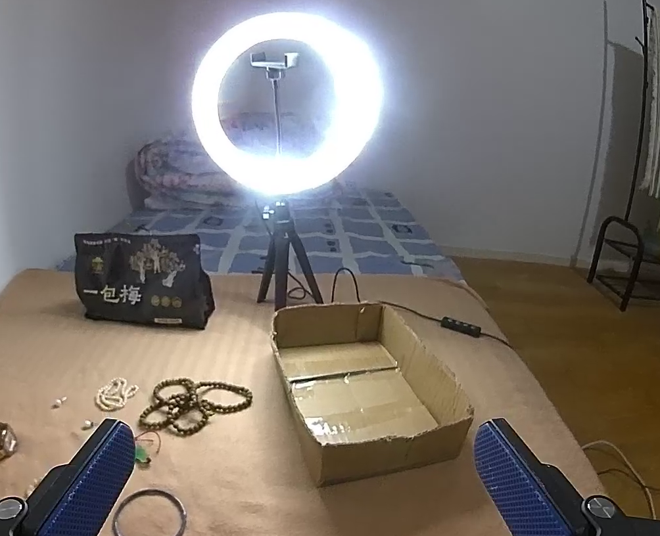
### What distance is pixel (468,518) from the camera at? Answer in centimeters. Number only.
31.1

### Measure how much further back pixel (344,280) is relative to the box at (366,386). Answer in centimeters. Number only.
31.8

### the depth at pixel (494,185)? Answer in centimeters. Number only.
186.0

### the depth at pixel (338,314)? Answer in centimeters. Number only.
57.0

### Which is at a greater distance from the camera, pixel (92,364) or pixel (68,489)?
pixel (92,364)

